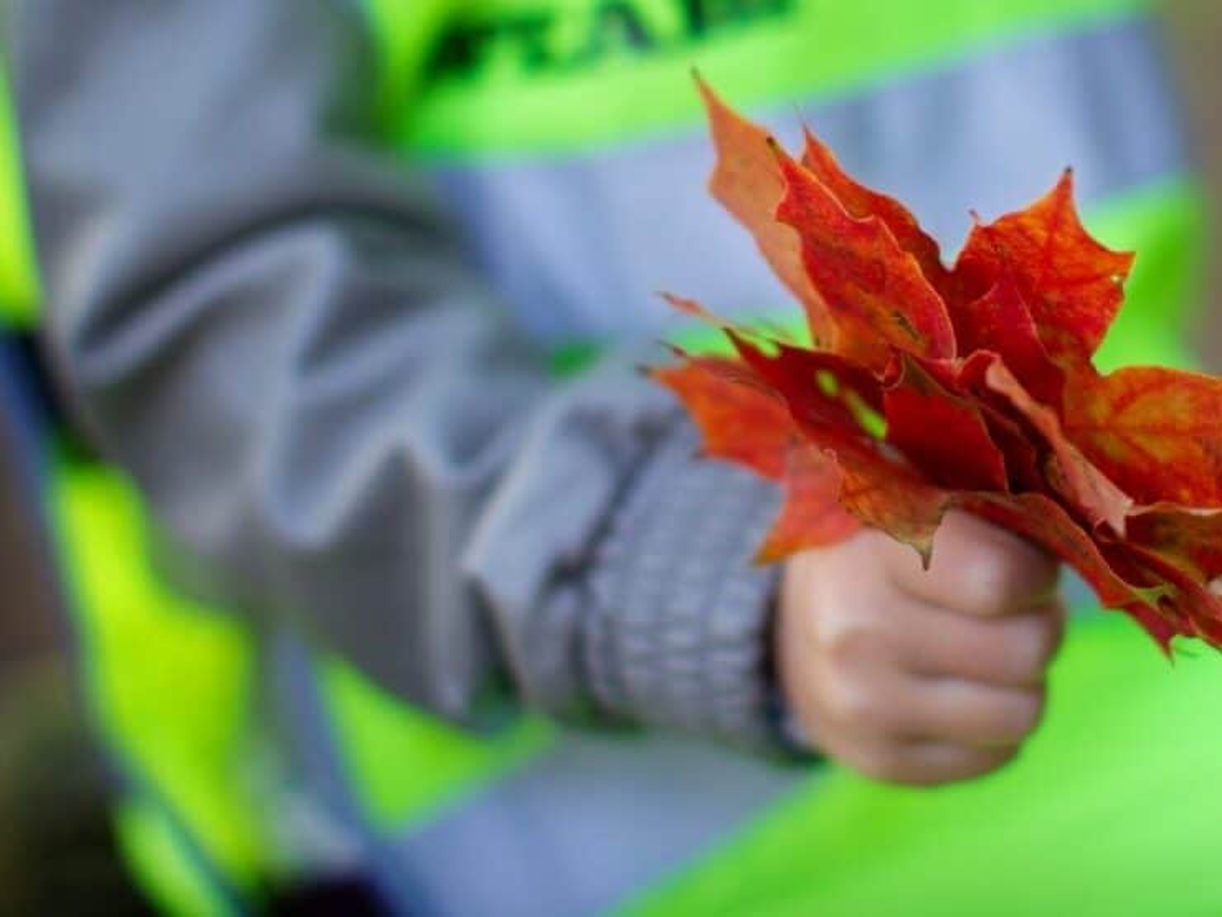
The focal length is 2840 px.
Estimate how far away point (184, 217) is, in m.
0.750
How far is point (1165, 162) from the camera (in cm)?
90.2
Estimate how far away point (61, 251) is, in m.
0.758
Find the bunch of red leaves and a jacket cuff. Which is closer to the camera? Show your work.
Bunch of red leaves: at (993, 407), depth ≈ 52.8 cm
Jacket cuff: at (687, 603), depth ≈ 67.3 cm
Comparison: 52.8 < 67.3
Answer: bunch of red leaves
